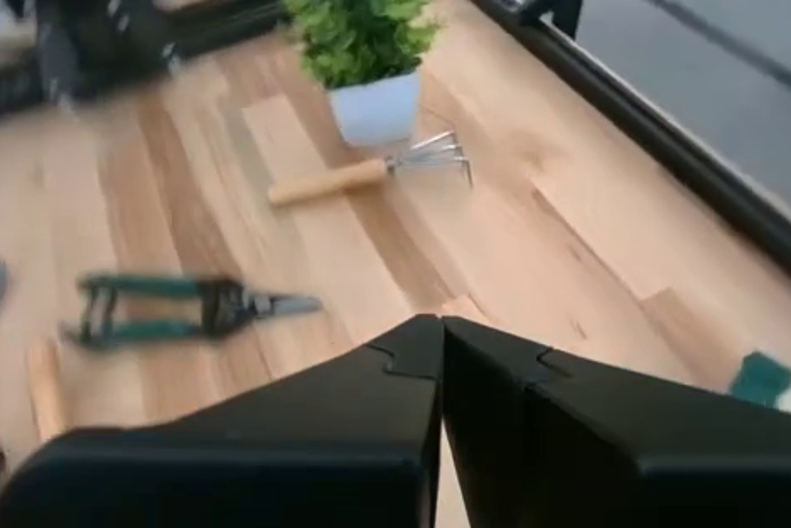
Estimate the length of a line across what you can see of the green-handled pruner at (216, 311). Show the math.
Real size ~ 15.9 cm
Endpoints: (85, 311), (314, 311)
Size in pixels = 314 - 85 = 229 px
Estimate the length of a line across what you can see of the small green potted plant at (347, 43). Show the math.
Real size ~ 8.8 cm
Endpoints: (301, 43), (430, 43)
Size in pixels = 430 - 301 = 129 px
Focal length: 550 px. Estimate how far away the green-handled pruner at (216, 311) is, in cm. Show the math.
Distance = focal length * real size / size in pixels = 550 * 15.9 / 229 = 38.2 cm
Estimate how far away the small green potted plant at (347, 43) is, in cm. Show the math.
Distance = focal length * real size / size in pixels = 550 * 8.8 / 129 = 37.5 cm
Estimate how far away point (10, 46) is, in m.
0.586
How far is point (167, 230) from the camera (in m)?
0.419
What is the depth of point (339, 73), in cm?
38.2
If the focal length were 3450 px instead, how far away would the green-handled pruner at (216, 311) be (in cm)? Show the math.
Distance = focal length * real size / size in pixels = 3450 * 15.9 / 229 = 239.5 cm
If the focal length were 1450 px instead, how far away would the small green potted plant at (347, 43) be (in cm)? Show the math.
Distance = focal length * real size / size in pixels = 1450 * 8.8 / 129 = 98.9 cm
